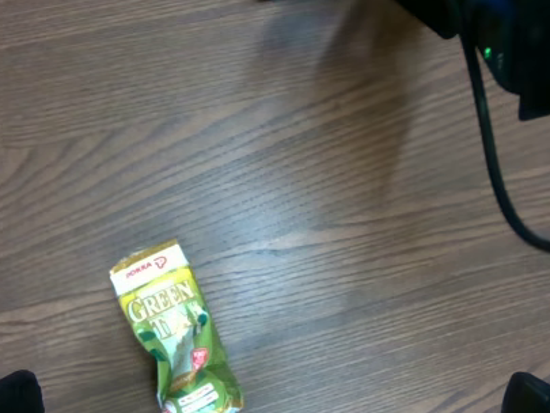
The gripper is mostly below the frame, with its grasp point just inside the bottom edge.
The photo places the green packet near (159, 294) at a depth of 30.2 centimeters.
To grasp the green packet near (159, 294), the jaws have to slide left.
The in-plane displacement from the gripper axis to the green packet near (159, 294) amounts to 7.2 centimeters to the left and 9.3 centimeters down.
